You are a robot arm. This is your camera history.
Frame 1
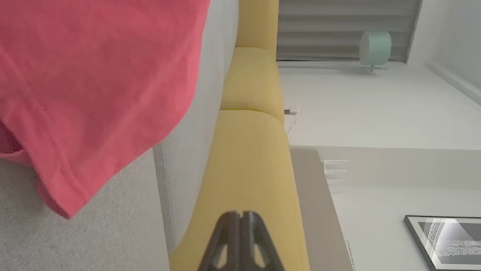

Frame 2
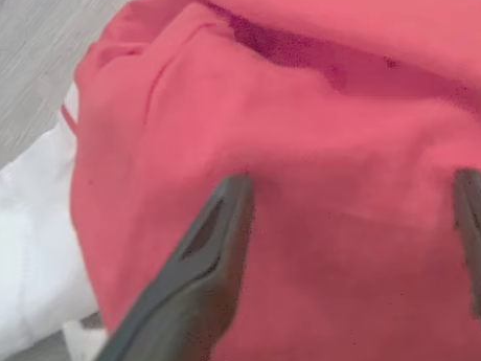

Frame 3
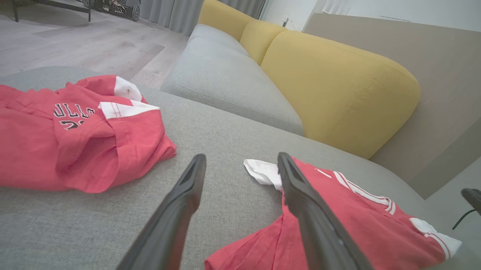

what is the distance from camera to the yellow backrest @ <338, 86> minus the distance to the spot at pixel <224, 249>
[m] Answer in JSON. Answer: {"estimate_m": 0.53}
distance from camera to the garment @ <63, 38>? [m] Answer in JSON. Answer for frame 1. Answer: {"estimate_m": 0.14}
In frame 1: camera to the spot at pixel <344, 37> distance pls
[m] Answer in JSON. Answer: {"estimate_m": 3.79}
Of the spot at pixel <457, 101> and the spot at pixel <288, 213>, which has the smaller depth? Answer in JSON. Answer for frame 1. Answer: {"estimate": "spot at pixel <288, 213>"}
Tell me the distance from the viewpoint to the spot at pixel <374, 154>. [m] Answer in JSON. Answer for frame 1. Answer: {"estimate_m": 2.12}
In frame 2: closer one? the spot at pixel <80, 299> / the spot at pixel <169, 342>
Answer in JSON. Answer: {"estimate": "spot at pixel <169, 342>"}
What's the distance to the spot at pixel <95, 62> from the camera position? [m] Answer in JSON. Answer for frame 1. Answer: {"estimate_m": 0.16}
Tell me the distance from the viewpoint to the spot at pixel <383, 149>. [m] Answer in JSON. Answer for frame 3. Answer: {"estimate_m": 0.79}
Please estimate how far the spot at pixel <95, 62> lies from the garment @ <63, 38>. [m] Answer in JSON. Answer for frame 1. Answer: {"estimate_m": 0.02}
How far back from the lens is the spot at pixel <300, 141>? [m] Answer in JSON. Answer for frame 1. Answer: {"estimate_m": 2.16}
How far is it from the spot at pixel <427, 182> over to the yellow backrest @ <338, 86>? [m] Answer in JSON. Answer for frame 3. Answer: {"estimate_m": 0.54}
